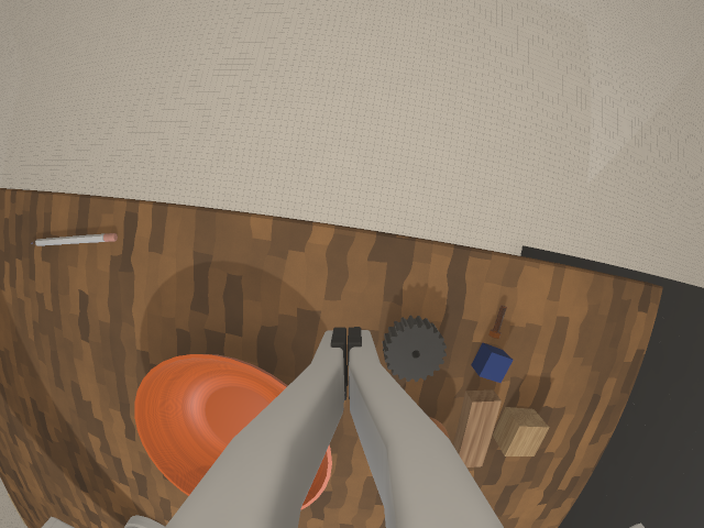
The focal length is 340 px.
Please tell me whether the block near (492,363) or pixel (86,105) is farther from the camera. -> Pixel (86,105) is deeper.
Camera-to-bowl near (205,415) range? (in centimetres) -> I'd say 27.2 centimeters.
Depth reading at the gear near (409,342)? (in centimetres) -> Looks like 23.9 centimeters.
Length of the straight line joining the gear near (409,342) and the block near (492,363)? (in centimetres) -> Estimated: 7.0 centimeters.
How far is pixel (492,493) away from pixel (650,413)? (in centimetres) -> 42.0 centimeters or so.
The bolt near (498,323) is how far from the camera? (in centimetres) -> I'd say 25.2 centimeters.
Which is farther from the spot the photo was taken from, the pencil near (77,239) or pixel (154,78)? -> Pixel (154,78), I'd say.
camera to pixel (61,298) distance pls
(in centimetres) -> About 26.5 centimeters from the camera.
